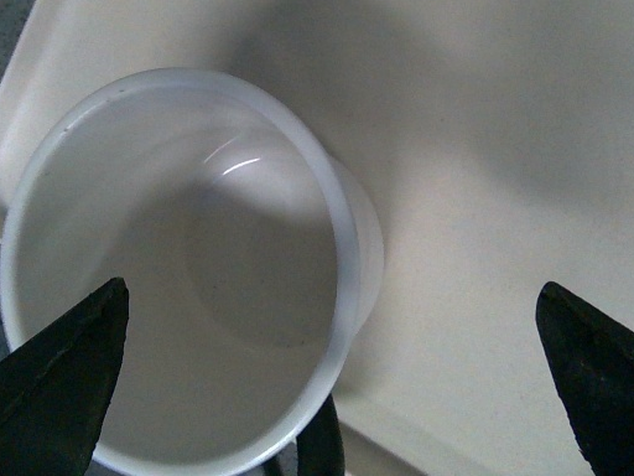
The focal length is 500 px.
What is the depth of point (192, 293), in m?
0.195
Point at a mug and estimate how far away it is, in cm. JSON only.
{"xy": [181, 184], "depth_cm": 19.0}
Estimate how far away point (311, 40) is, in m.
0.198
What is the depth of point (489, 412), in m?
0.163
